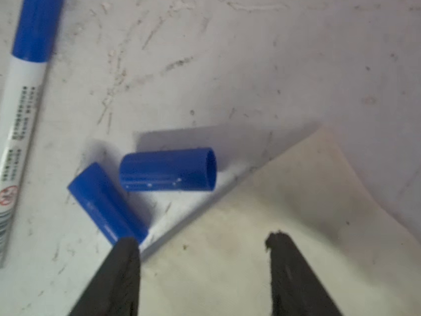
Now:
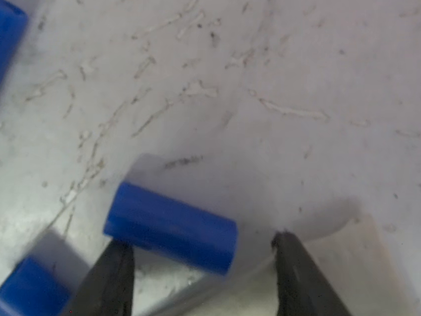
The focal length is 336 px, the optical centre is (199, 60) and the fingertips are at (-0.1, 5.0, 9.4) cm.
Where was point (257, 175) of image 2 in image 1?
[237, 66]
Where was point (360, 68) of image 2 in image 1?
out of view
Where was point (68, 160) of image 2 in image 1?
[103, 73]
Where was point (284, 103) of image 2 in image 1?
[248, 2]
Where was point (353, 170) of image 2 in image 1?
[320, 49]
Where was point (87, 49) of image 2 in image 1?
out of view
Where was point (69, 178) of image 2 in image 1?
[105, 86]
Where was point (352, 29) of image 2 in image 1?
out of view
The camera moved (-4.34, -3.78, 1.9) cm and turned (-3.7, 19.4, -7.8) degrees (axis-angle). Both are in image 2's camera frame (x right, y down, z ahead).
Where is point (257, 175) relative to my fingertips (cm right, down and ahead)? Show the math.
In image 1: (237, 66)
Lens distortion: small
With the camera's turn undone = (237, 66) rotated by (3.7, -19.4, 7.8) degrees = (122, 41)
Parallax in x = 122 − 257 = -135 px
Pixels from centre = 122 − 199 = -77 px
Depth = (focal length × move right − pixels from centre × move ahead) ÷ parallax = (336 × (-4.34) − (-77) × 1.9) ÷ (-135) = (-1458.24 − (-146.3)) ÷ (-135) = -1311.94 ÷ (-135) = 9.7 cm
Right of the camera ≈ 1.7 cm
Down from the camera ≈ 3.1 cm
From the fingertips = (right, down, depth) − fingertips = (1.7, 3.1, 9.7) − (-0.1, 5.0, 9.4) = (1.8, -1.9, 0.3) cm
Between the fingers? maybe
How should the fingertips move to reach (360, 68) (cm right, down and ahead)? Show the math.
In image 1: out of view, so can't triangulate
Depth by eye ≈ 9.4 cm
Right of the camera = (x − centre x) × depth ÷ focal length = (360 − 199) × 9.4 ÷ 336 = 4.5 cm
Down from the camera = (y − centre y) × depth ÷ focal length = (68 − 60) × 9.4 ÷ 336 = 0.2 cm
From the fingertips = (right, down, depth) − fingertips = (4.5, 0.2, 9.4) − (-0.1, 5.0, 9.4) = (4.6, -4.8, 0.0) cm
Between the fingers? no
